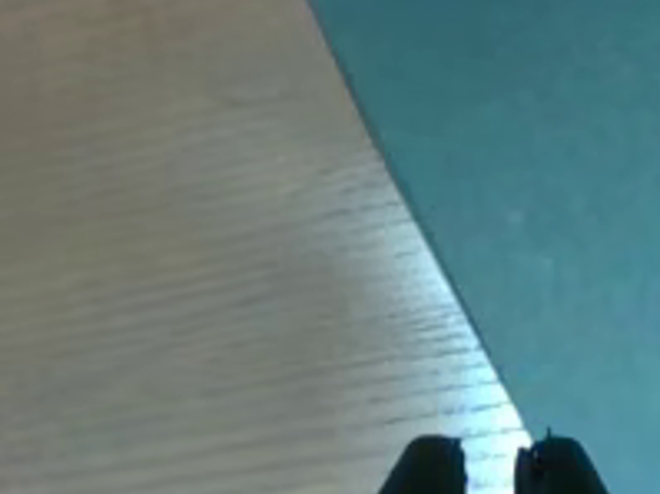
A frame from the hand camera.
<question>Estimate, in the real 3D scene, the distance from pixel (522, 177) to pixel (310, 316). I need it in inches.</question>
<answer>4.8 inches or so.</answer>
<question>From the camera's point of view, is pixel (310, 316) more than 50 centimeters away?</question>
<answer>No.</answer>
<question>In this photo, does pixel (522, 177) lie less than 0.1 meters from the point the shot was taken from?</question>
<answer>No.</answer>
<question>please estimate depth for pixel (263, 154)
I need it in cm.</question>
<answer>The camera is 27.8 centimeters from pixel (263, 154).</answer>
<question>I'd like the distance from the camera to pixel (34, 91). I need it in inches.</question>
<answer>Close to 11.1 inches.</answer>
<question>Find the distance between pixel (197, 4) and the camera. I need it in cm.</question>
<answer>That's 26.6 centimeters.</answer>
